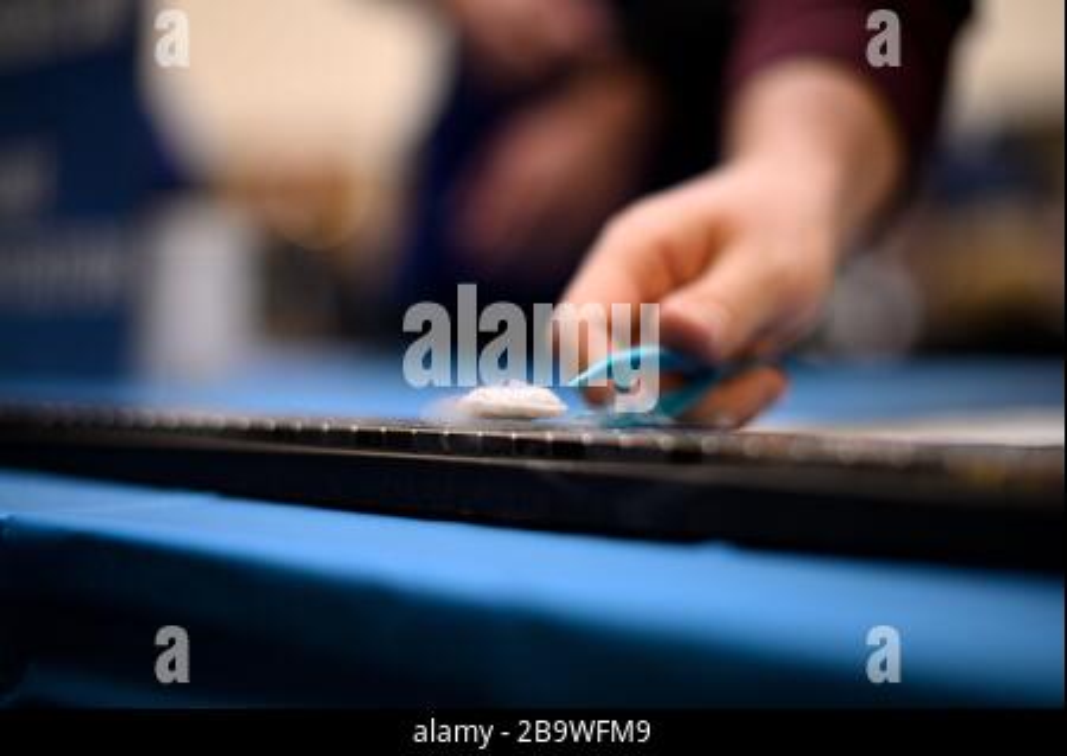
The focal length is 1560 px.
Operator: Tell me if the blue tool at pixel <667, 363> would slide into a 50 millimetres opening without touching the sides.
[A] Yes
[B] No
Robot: [A]
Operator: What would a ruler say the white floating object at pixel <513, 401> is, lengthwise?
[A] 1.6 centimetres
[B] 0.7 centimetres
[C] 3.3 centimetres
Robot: [C]
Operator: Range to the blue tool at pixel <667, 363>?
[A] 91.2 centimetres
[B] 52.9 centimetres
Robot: [B]
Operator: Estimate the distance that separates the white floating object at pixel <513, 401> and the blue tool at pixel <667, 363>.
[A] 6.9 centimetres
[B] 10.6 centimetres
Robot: [A]
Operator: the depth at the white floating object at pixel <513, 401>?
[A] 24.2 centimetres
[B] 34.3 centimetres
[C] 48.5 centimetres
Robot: [C]
